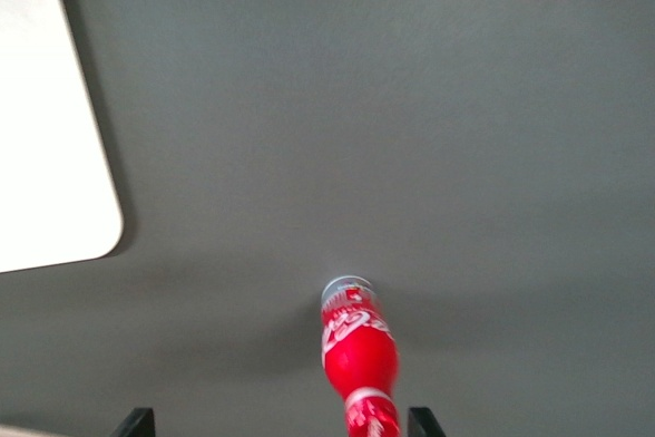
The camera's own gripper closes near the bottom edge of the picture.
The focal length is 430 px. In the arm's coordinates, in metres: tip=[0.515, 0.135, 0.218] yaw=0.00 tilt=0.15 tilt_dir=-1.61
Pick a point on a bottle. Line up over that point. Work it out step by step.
Bottle: pixel (359, 353)
Spot straight below the gripper: (294, 258)
Offset right in the image ≈ 0.043 m
Offset up in the image ≈ -0.029 m
Image right, in the arm's axes = (cos(yaw), sin(yaw)) = (cos(0.00), sin(0.00)) = (1.000, 0.000)
Image up, in the arm's axes = (-sin(yaw), cos(yaw)) = (0.000, 1.000)
Move = offset right · image right + offset up · image up = 0.043 · (1.000, 0.000) + (-0.029) · (0.000, 1.000) = (0.043, -0.029) m
Target = tip + move = (0.515, 0.135) + (0.043, -0.029) = (0.558, 0.106) m
Distance to move = √(0.043² + (-0.029)²) = 0.052 m
Lined up before the move (within 0.02 m)? 0.052 ≥ 0.02, so no
